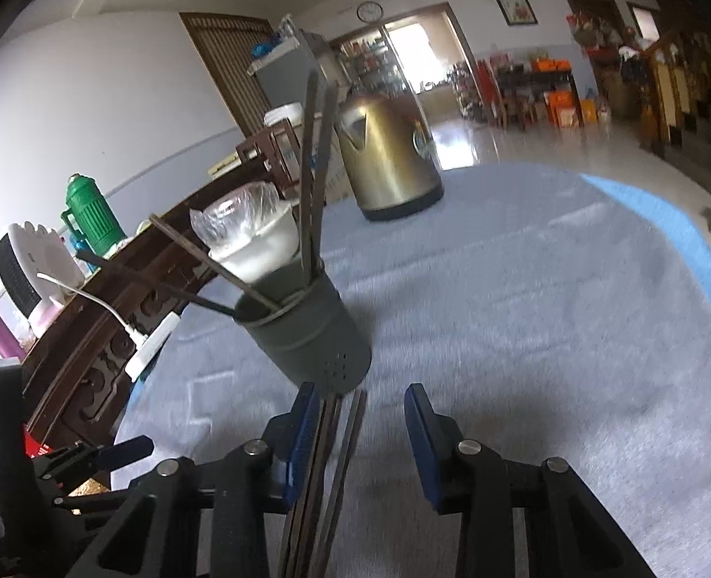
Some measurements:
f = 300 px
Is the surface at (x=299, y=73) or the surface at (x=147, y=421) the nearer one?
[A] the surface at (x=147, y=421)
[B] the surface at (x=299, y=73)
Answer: A
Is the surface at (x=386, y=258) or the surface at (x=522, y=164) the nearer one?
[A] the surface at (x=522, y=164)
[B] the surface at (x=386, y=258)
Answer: B
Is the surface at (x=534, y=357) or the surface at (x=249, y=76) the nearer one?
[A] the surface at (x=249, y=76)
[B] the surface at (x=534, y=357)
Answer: B
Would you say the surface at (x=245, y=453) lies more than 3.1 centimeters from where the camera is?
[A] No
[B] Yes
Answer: B
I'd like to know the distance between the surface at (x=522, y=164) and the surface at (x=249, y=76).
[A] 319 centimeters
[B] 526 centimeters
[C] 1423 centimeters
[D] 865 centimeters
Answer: A
